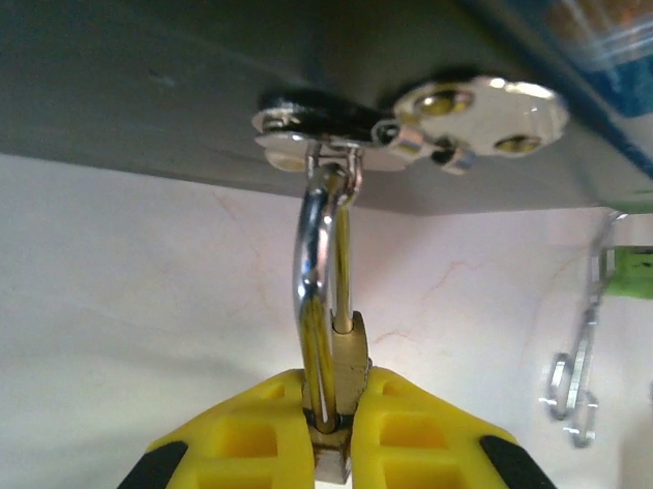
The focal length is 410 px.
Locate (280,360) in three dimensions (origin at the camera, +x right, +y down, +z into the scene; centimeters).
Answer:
(-1.3, 3.4, 12.0)

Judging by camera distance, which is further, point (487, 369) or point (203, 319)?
point (487, 369)

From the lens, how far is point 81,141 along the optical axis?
0.220 ft

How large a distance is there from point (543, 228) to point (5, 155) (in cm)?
28.6

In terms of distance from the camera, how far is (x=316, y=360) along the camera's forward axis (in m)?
0.07

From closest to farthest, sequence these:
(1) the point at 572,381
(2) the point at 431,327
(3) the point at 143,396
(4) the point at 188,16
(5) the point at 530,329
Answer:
(4) the point at 188,16 → (3) the point at 143,396 → (2) the point at 431,327 → (5) the point at 530,329 → (1) the point at 572,381

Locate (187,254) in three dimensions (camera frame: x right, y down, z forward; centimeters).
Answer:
(-3.4, 0.3, 10.0)

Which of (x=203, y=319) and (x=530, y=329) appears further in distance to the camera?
(x=530, y=329)

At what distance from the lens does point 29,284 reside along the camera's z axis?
78 mm

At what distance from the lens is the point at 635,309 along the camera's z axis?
1.736ft

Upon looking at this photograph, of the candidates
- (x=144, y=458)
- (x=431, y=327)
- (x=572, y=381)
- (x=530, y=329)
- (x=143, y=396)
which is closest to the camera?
(x=144, y=458)

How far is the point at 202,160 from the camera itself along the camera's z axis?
79 millimetres

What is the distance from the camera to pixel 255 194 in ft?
0.37

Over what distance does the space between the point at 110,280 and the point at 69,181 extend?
22 mm

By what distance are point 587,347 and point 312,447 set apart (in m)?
0.36

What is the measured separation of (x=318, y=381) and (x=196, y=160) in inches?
1.86

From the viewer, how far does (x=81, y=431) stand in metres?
0.08

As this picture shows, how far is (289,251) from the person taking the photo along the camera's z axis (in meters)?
0.12

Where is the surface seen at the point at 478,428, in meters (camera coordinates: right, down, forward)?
(0.025, 0.030, 0.066)

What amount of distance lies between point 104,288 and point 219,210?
33mm

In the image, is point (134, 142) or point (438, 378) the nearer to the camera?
point (134, 142)

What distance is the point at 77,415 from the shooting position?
8.4 centimetres
